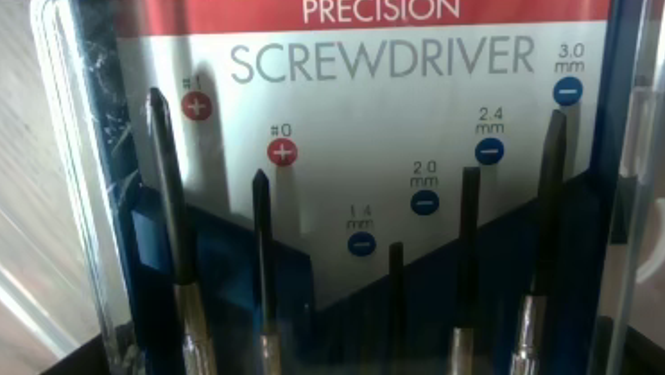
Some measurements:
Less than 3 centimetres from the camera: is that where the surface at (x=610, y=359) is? no
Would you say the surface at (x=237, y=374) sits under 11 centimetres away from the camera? yes
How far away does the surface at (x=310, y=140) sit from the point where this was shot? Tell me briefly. 7 centimetres, roughly.
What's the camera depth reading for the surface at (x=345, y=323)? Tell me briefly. About 8 centimetres from the camera.
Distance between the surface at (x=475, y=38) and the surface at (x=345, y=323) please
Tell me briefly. 4 centimetres
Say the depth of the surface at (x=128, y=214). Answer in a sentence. It's 7 centimetres away.
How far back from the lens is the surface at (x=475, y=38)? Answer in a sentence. It's about 6 centimetres away.
